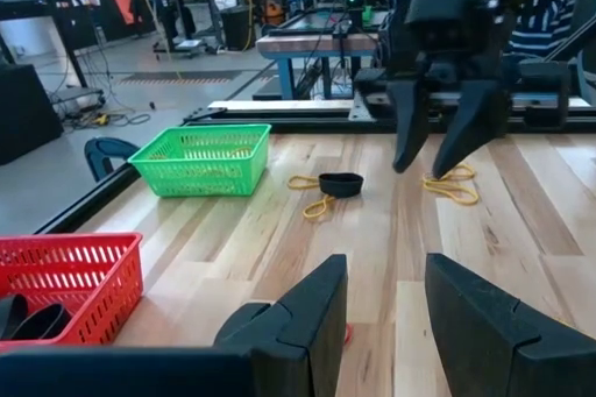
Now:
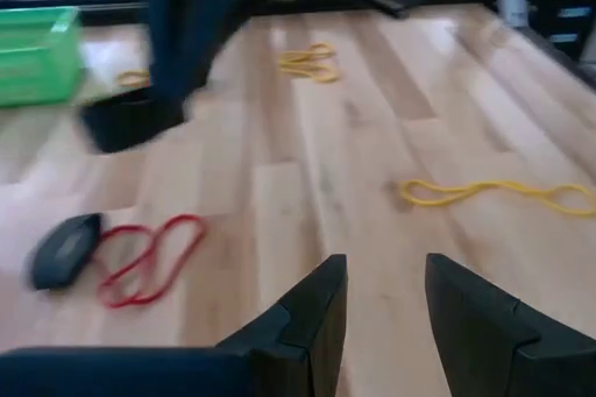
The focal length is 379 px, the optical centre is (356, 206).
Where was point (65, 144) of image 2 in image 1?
[246, 234]
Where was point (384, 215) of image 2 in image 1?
hidden
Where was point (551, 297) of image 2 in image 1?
out of view
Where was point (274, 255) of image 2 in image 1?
[410, 376]
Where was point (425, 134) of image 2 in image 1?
[568, 271]
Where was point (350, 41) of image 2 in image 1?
[492, 164]
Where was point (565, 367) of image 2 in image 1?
on the gripper
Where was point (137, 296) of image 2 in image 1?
hidden
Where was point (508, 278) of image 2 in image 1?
out of view
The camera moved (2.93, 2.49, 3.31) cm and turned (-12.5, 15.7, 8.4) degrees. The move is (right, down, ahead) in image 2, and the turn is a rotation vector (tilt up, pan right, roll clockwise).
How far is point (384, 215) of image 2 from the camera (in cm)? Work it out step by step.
Match in image 1: hidden, so can't triangulate
Depth ≈ 27.3 cm
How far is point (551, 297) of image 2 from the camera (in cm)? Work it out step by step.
Match in image 1: out of view, so can't triangulate
Depth ≈ 22.8 cm
